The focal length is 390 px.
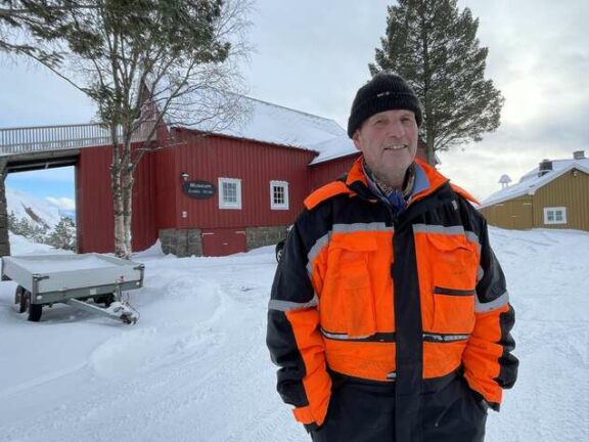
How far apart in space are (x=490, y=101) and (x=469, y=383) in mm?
20606

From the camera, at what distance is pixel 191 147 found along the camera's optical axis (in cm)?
1646

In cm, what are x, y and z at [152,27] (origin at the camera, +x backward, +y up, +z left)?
(-515, 250, 181)

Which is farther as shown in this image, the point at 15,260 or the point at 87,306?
the point at 15,260

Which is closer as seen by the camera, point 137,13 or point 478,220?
point 478,220

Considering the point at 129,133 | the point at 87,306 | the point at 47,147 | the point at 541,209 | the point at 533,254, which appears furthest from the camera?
the point at 541,209

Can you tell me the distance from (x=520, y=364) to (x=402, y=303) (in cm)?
320

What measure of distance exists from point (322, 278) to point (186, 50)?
9.87 metres

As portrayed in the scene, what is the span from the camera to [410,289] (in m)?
1.50

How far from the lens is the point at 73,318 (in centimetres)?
661

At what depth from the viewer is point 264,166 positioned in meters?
18.7

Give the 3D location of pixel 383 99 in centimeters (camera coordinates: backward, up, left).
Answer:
(-170, 54, -40)

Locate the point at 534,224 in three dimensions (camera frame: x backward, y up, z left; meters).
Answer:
(-25.05, -0.24, -16.38)

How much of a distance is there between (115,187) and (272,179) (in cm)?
926

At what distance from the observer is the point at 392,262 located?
154 centimetres

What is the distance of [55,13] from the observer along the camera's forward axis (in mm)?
5100

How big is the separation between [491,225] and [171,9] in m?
24.2

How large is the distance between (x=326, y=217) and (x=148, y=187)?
1730 centimetres

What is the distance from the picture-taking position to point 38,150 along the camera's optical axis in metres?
14.8

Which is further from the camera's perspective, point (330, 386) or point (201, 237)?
point (201, 237)

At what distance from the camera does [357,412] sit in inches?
60.0

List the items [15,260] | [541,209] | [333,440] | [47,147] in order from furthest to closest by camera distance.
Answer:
1. [541,209]
2. [47,147]
3. [15,260]
4. [333,440]

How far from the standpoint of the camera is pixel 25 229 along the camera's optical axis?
1163 inches
